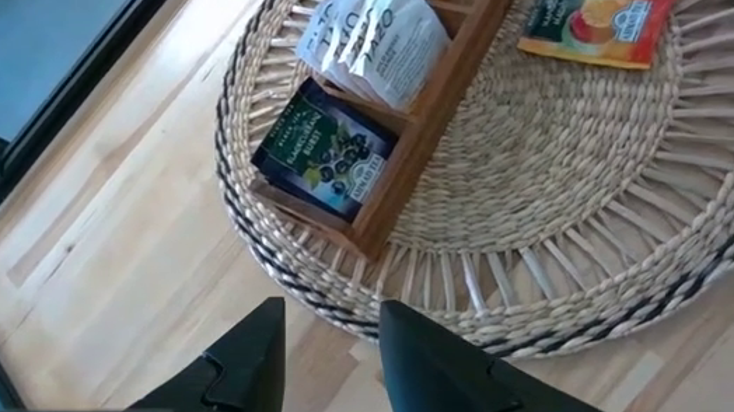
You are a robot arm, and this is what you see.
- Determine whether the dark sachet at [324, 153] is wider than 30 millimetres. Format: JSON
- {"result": true}
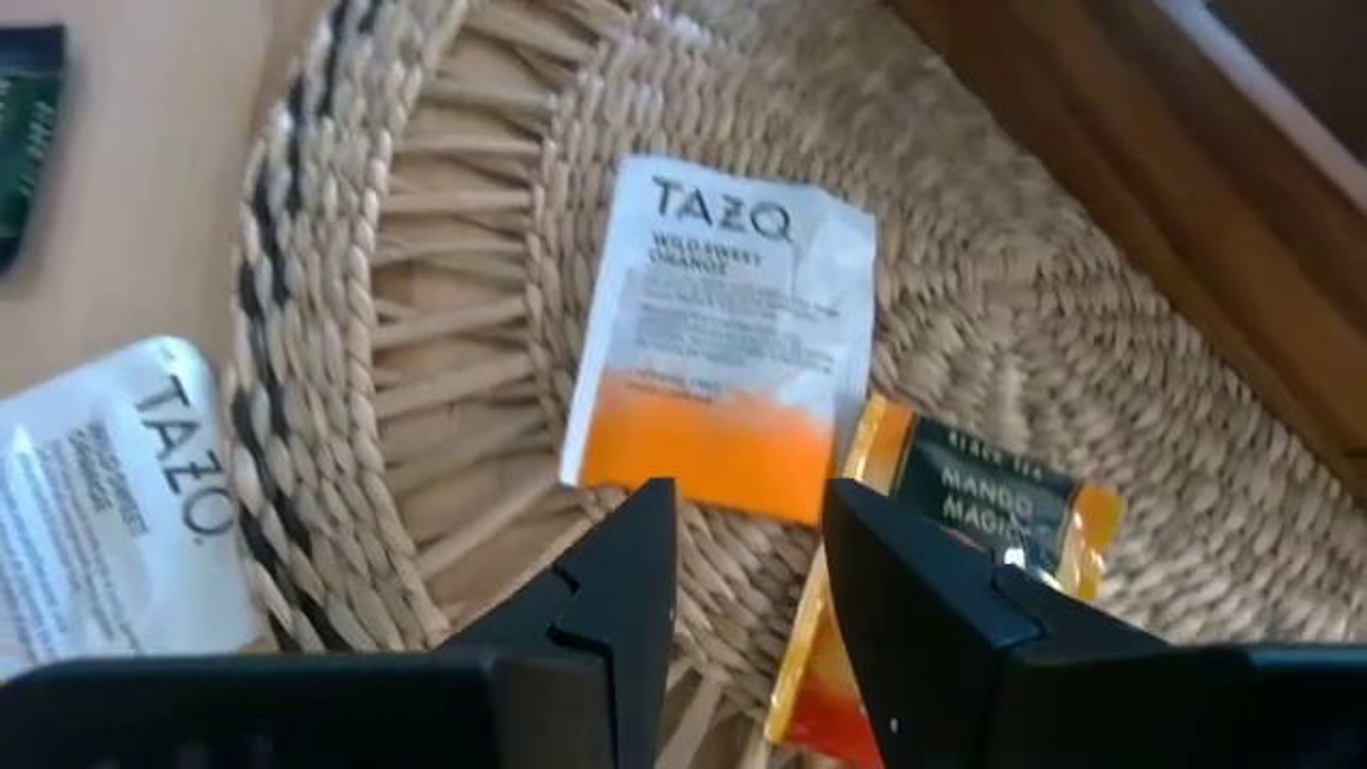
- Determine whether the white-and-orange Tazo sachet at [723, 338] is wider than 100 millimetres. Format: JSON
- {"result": false}
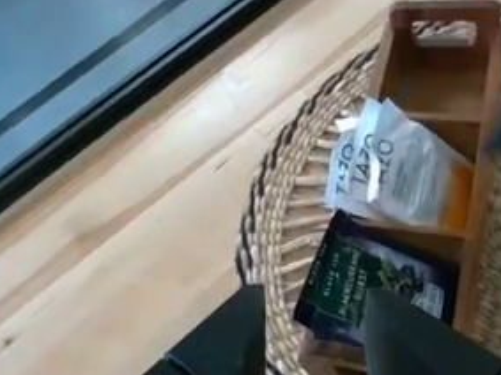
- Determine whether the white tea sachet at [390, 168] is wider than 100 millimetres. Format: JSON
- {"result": false}
